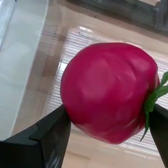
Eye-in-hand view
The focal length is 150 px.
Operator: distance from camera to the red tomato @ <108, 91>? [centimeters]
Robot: approximately 7.7 cm
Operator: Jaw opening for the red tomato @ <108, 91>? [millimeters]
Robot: approximately 54 mm
